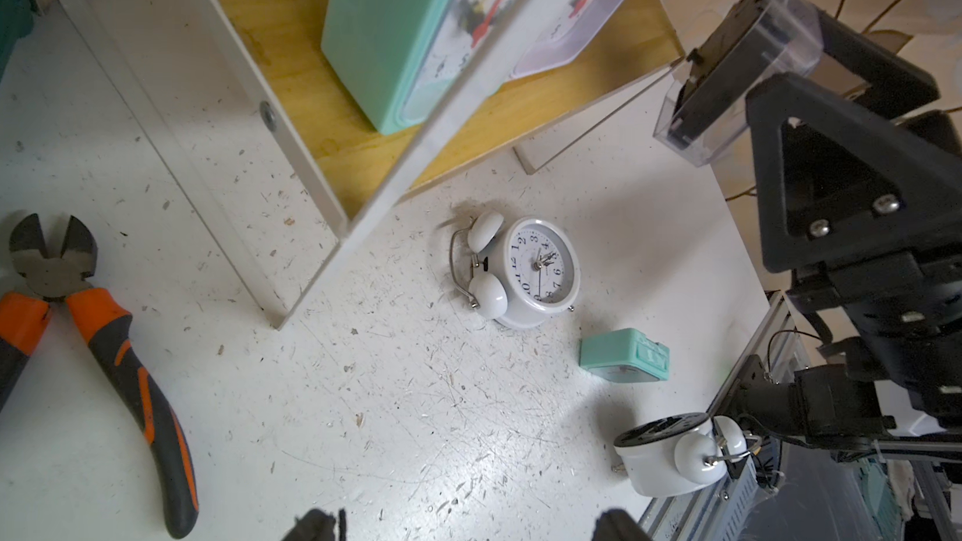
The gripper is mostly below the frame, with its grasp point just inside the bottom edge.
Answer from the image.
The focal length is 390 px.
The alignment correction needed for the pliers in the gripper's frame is 0.195 m to the left and 0.006 m up.
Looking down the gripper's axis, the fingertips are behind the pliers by 0.082 m.
